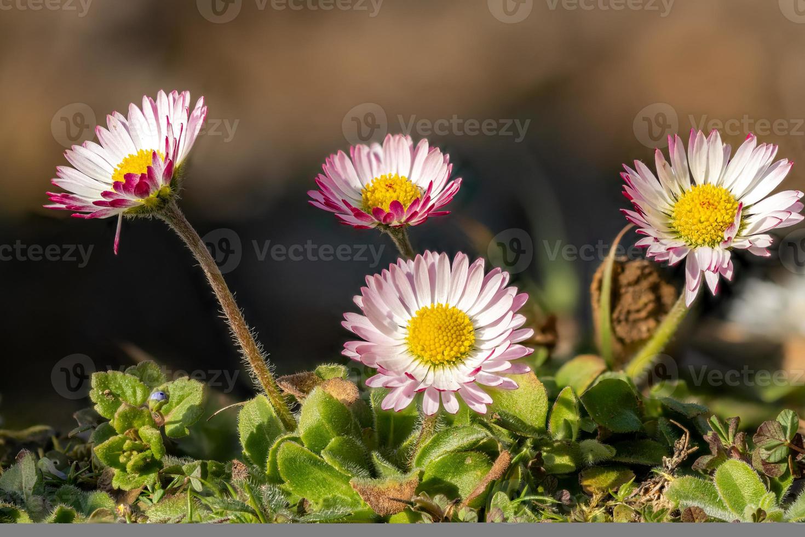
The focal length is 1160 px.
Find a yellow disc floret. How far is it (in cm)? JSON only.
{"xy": [440, 335], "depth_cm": 14.3}
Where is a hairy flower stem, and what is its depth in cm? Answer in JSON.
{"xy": [229, 310], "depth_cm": 14.7}
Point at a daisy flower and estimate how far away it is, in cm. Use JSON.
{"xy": [438, 332], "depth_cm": 14.3}
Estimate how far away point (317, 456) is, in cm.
14.7
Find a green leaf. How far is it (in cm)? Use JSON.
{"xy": [313, 476], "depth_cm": 14.7}
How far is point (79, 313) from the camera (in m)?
0.215
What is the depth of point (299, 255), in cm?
22.1
